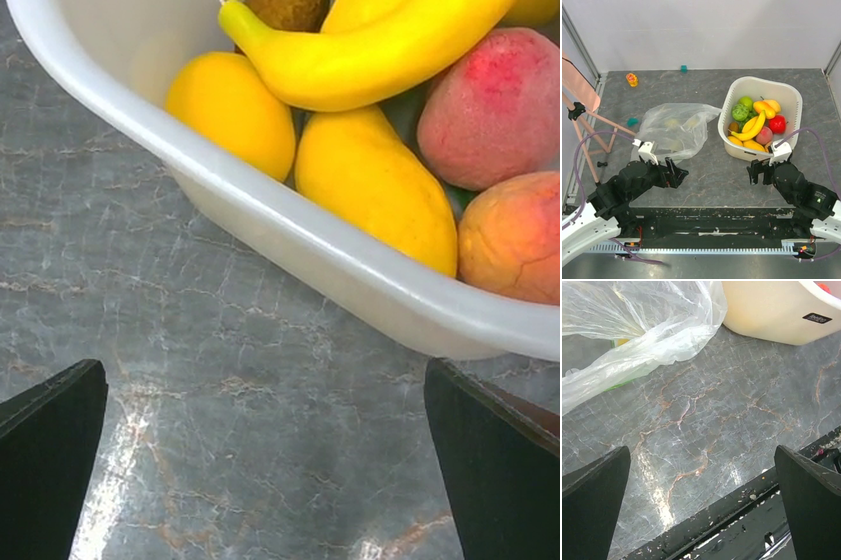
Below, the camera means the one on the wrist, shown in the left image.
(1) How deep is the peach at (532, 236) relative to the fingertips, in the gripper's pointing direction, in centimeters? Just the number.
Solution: 8.3
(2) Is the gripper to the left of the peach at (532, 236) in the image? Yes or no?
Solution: Yes.
